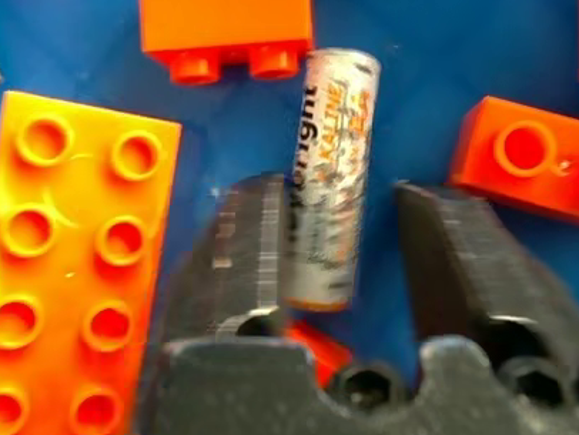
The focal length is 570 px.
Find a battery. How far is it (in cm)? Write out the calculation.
Pixel: (342, 76)
Endpoints: (313, 310), (345, 50)
Apparent size = sqrt((345 - 313)**2 + (310 - 50)**2) = 262 px
Actual size ~ 4.9 cm
Depth = focal length * actual size / apparent size = 570 * 4.9 / 262 = 10.7 cm
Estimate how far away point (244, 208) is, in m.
0.093
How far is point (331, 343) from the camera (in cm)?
11.3
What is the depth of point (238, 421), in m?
0.051
